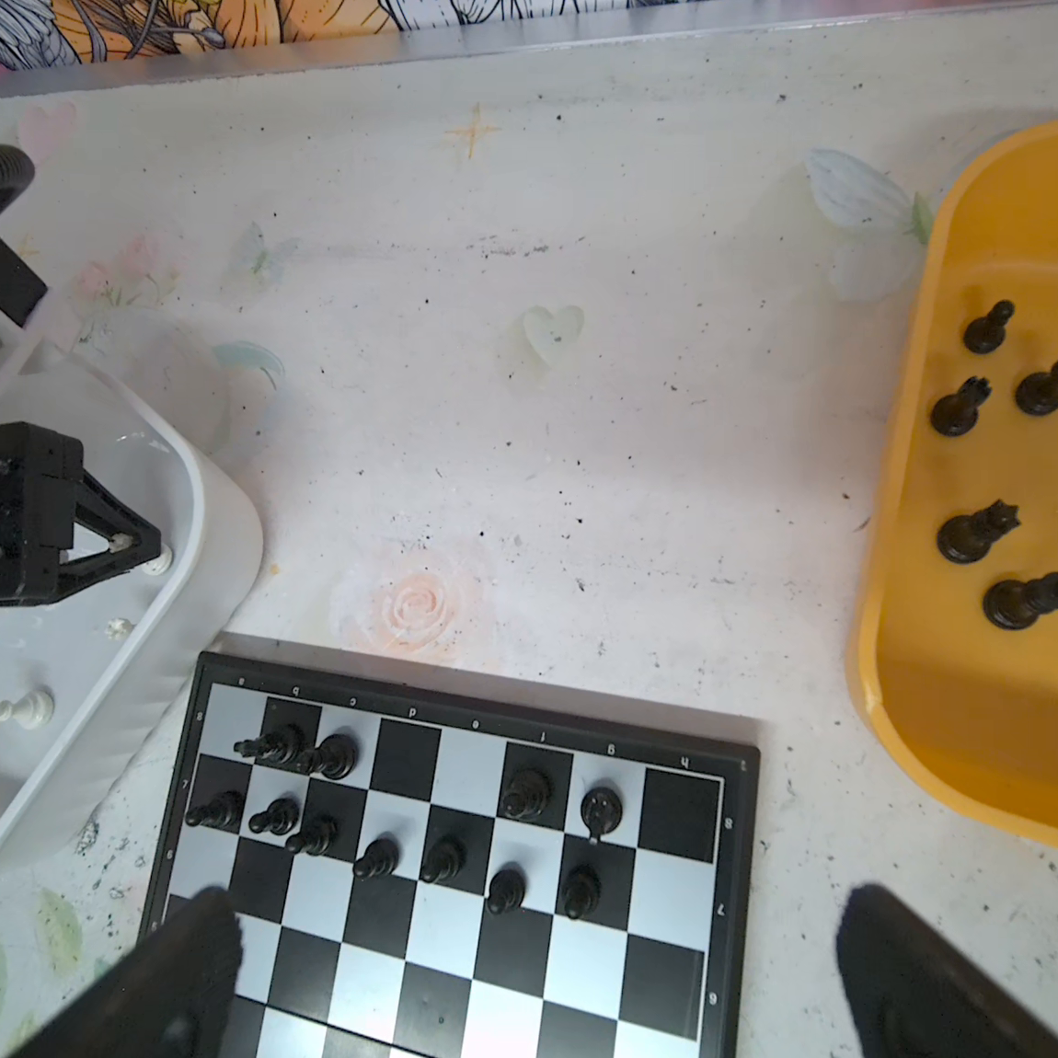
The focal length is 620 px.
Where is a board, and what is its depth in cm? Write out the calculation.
Pixel: (394, 989)
Opposite edges: (156, 859), (741, 956)
Size in pixels = √((741 - 156)² + (956 - 859)²) = 593 px
Physical size ≈ 27.9 cm
Distance = focal length × physical size / size in pixels = 620 × 27.9 / 593 = 29.2 cm
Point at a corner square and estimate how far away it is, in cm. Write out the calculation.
Pixel: (663, 970)
Opposite edges: (624, 983), (700, 991)
Size in pixels = √((700 - 624)² + (991 - 983)²) = 76 px
Physical size ≈ 3.1 cm
Distance = focal length × physical size / size in pixels = 620 × 3.1 / 76 = 25.3 cm
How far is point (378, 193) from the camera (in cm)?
37.8
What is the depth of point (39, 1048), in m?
0.063
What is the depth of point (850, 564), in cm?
28.3
